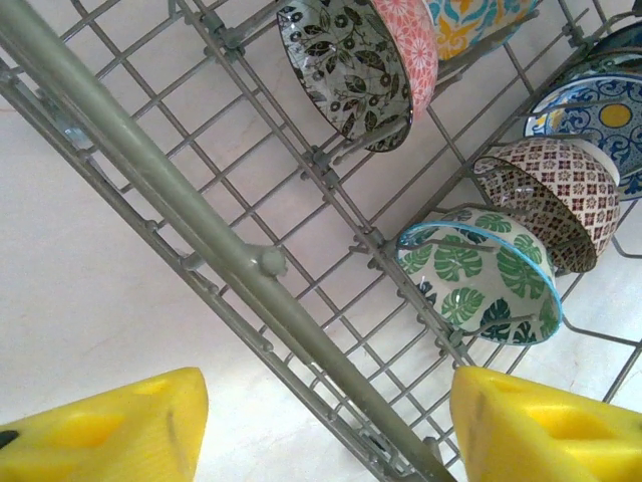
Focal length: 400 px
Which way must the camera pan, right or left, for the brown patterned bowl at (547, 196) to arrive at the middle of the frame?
right
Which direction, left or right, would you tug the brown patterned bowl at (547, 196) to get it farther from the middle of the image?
right
